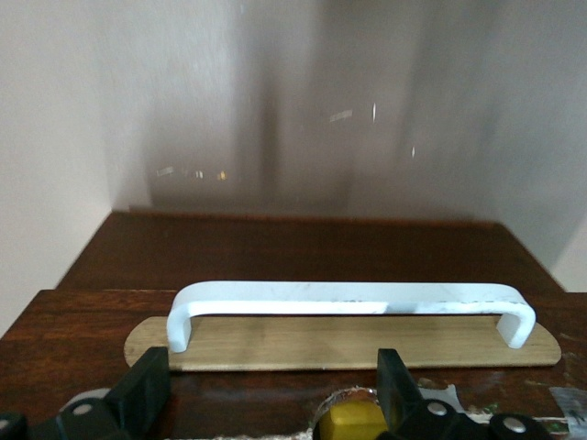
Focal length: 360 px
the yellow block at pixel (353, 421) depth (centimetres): 14
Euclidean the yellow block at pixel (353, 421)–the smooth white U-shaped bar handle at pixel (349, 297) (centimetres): 5
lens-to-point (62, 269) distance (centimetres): 33
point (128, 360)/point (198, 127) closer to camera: point (128, 360)
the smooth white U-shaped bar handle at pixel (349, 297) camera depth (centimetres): 15
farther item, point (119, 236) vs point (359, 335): point (119, 236)
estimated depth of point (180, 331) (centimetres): 15
